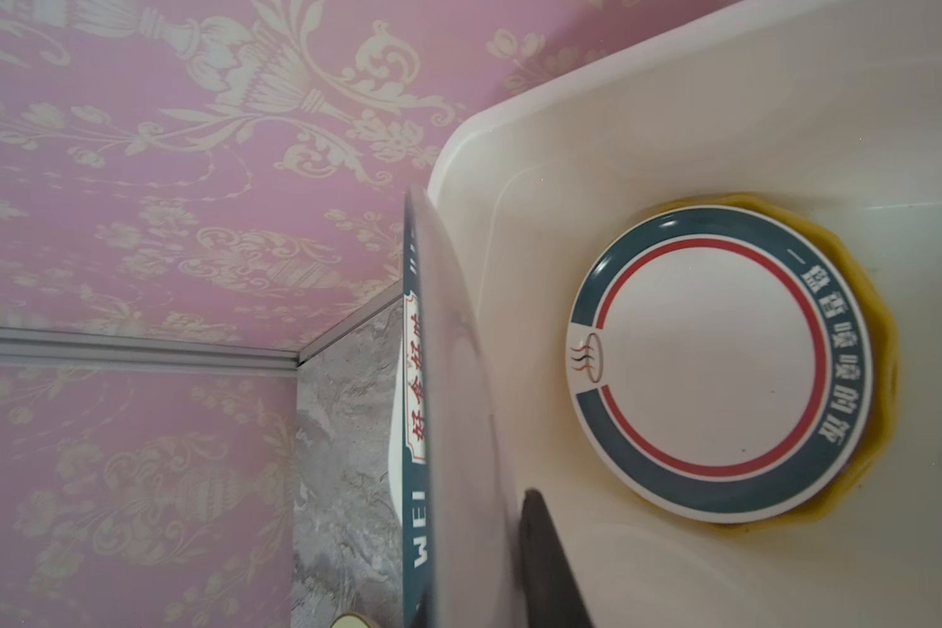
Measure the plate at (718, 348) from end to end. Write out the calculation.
Physical size ≈ 17.6 cm
Opposite edges: (612, 470), (825, 257)
Apparent size = √((825 - 612)² + (470 - 257)²) = 301 px
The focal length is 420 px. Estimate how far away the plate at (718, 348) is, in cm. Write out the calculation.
Depth = focal length · physical size / apparent size = 420 · 17.6 / 301 = 24.6 cm
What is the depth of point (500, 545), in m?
0.074
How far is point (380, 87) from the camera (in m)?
0.339
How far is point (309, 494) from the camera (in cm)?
67.9
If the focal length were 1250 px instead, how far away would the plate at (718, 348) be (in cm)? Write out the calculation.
Depth = focal length · physical size / apparent size = 1250 · 17.6 / 301 = 73.1 cm
